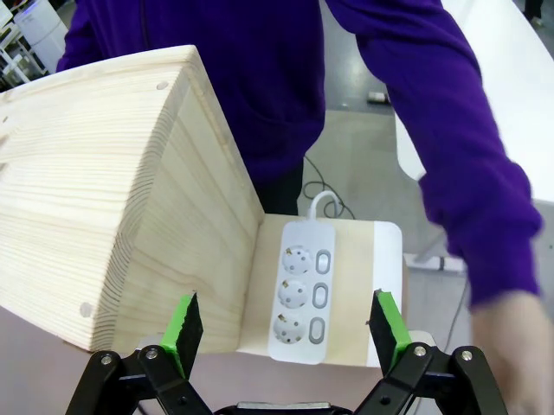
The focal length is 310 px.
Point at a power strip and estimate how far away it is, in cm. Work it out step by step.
Pixel: (299, 328)
Edge pixels: (277, 273), (332, 279)
Size in the image = sqrt((332 - 277)**2 + (279 - 273)**2) = 55 px
True size ~ 6.7 cm
Depth = focal length * true size / size in the image = 310 * 6.7 / 55 = 37.8 cm
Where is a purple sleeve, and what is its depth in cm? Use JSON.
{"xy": [414, 47], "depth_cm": 22.3}
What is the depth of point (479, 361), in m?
0.082
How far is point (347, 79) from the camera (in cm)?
180.4
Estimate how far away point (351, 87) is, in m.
1.772
